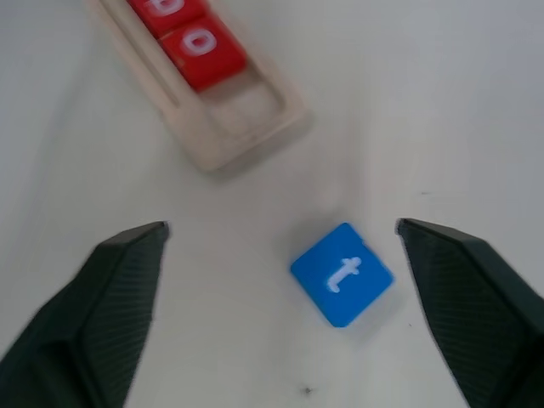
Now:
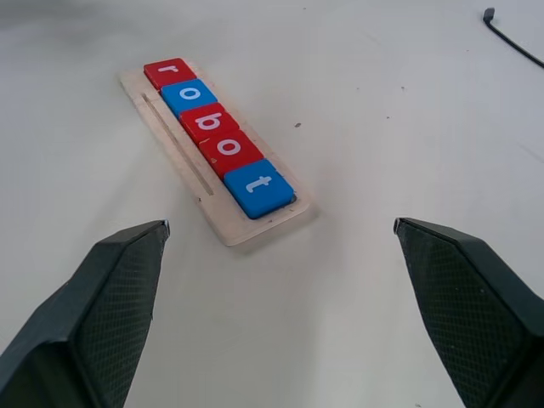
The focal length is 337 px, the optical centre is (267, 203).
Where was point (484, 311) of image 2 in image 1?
on the gripper
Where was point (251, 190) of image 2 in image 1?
moved
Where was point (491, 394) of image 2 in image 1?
on the gripper
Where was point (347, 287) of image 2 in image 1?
[397, 262]
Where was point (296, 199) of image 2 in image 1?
moved
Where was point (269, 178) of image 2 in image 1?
moved
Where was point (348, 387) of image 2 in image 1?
[395, 373]
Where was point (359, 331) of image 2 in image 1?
[409, 312]
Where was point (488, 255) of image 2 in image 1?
on the gripper
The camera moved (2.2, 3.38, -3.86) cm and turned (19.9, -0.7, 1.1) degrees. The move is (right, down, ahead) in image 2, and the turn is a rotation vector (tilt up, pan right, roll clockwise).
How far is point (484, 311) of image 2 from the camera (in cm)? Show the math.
In image 1: it moves with the camera, so can't triangulate
Depth ≈ 6.5 cm
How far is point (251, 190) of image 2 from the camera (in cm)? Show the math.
In image 1: it moved, so can't triangulate
Depth ≈ 19.4 cm
